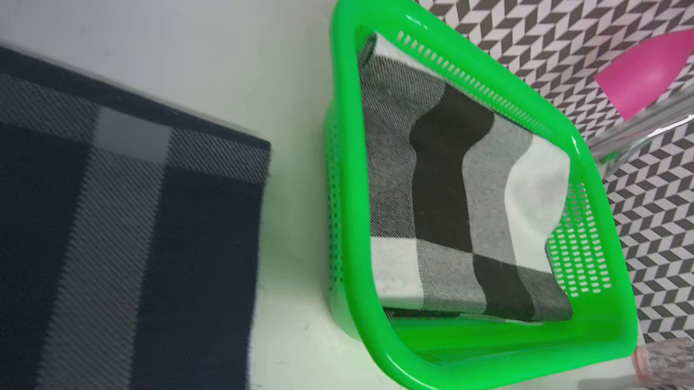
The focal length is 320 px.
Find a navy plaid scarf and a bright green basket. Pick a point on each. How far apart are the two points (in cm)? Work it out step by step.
Navy plaid scarf: pixel (40, 255), depth ~ 15.7 cm
Bright green basket: pixel (440, 381), depth ~ 17.1 cm
Gap in the image plane ~ 20.8 cm
Depth gap = 17.1 - 15.7 = 1.4 cm
Distance = sqrt(gap in the image plane**2 + depth gap**2) = sqrt(20.8**2 + 1.4**2) = 20.8 cm
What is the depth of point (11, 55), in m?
0.173
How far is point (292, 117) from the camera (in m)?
0.292
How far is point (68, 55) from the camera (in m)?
0.202
